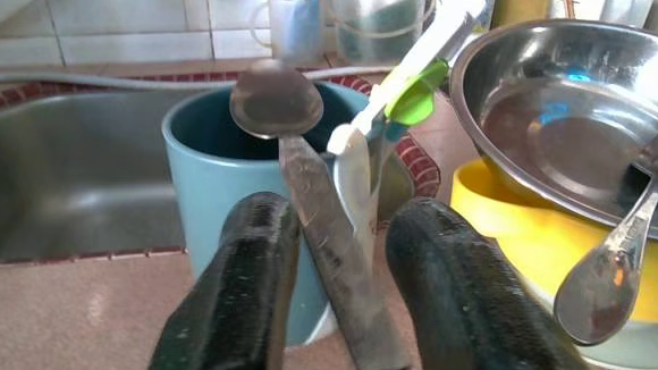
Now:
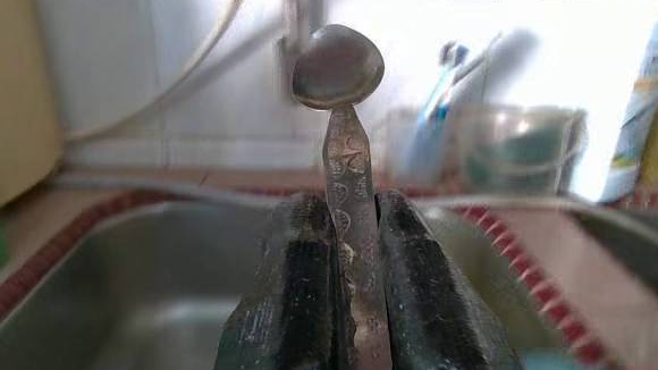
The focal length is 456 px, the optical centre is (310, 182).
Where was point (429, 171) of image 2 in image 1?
[310, 49]
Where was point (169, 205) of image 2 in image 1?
[68, 97]
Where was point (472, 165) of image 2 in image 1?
[344, 38]
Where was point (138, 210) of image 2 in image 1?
[34, 100]
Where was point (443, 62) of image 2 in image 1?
out of view
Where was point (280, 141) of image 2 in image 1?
[173, 32]
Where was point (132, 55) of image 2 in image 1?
out of view
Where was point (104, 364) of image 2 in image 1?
[19, 242]
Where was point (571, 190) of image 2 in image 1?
hidden
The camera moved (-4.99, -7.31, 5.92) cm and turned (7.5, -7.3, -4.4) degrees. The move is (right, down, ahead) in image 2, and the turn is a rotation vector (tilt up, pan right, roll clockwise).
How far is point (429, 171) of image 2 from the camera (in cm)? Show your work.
In image 1: (310, 49)
Lens distortion: small
Without the rotation = (310, 49) rotated by (-7.5, 7.3, 4.4) degrees = (375, 113)
Disparity in y = 113 - 171 = -58 px
Pixels from centre = 113 - 182 = -69 px
Depth = (focal length * move down - pixels from centre * move ahead) / disparity = (456 * (-7.31) - (-69) * 5.92) / (-58) = (-3333.36 - (-408.48)) / (-58) = -2924.88 / (-58) = 50.4 cm
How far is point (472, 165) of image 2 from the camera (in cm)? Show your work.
In image 1: (344, 38)
Lens distortion: small
Without the rotation = (344, 38) rotated by (-7.5, 7.3, 4.4) degrees = (410, 105)
Disparity in x = 410 - 472 = -62 px
Pixels from centre = 410 - 310 = 100 px
Depth = (focal length * move right - pixels from centre * move ahead) / disparity = (456 * (-4.99) - 100 * 5.92) / (-62) = (-2275.44 - 592) / (-62) = -2867.44 / (-62) = 46.2 cm
